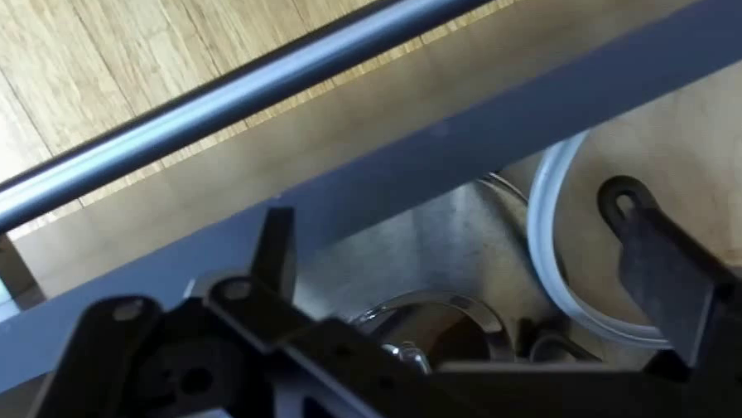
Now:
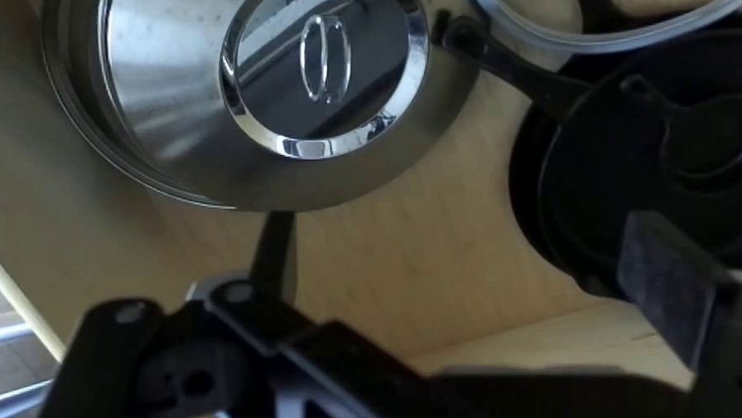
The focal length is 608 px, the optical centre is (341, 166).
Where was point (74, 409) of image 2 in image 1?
on the gripper
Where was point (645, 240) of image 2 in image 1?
on the gripper
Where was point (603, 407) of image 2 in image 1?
on the gripper
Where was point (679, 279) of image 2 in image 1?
on the gripper
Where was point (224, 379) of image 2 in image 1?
on the gripper
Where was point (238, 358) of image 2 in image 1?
on the gripper
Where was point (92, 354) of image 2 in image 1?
on the gripper
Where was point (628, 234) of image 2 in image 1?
on the gripper
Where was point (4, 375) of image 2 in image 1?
out of view
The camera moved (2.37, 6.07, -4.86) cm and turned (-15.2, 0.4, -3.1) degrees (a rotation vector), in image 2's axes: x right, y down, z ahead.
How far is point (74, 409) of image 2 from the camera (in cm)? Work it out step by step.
In image 1: it moves with the camera, so can't triangulate
Depth ~ 8.6 cm
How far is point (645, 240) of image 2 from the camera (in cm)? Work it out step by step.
In image 1: it moves with the camera, so can't triangulate
Depth ~ 14.7 cm
